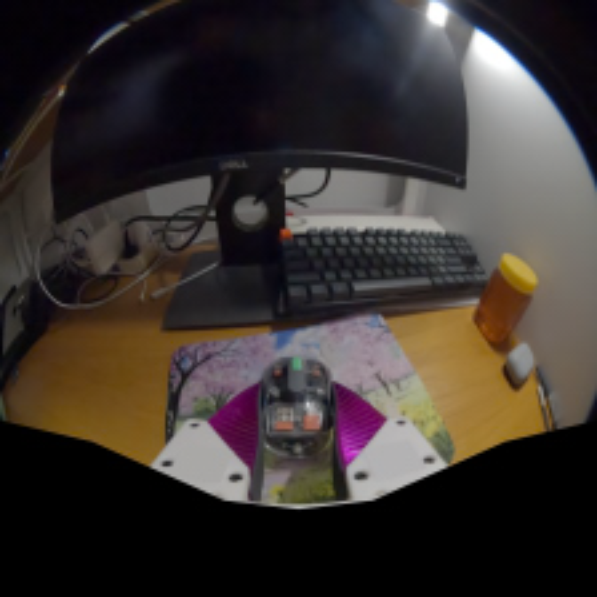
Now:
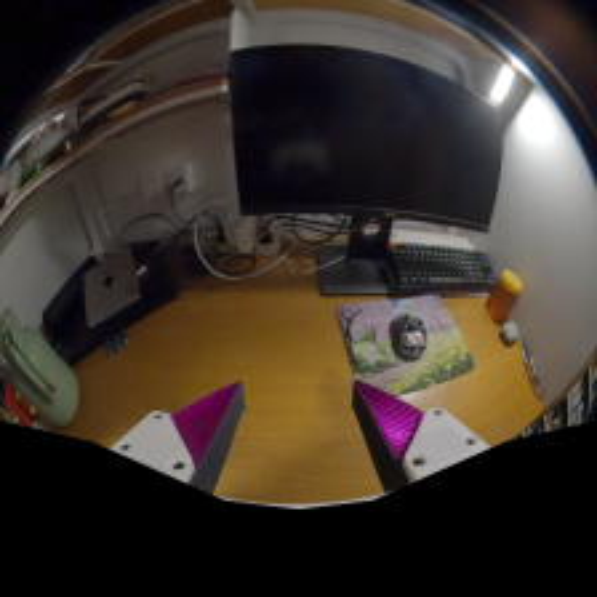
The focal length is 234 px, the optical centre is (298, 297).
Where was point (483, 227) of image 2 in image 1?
[457, 178]
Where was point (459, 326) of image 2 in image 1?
[424, 373]
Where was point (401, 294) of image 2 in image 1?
[299, 321]
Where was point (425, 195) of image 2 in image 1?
[307, 115]
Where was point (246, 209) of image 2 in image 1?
[59, 215]
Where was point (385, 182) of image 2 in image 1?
[213, 108]
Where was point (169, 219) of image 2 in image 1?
[63, 242]
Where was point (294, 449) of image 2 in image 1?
out of view
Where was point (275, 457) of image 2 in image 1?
out of view
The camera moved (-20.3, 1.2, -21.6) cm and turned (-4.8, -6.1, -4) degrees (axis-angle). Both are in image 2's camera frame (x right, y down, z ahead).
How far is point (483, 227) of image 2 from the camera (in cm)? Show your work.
Match in image 1: (457, 178)
Lens distortion: too large to triangulate
Depth by eye ≈ 39.2 cm
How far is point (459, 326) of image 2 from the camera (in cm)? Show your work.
Match in image 1: (424, 373)
Lens distortion: too large to triangulate
Depth by eye ≈ 43.4 cm
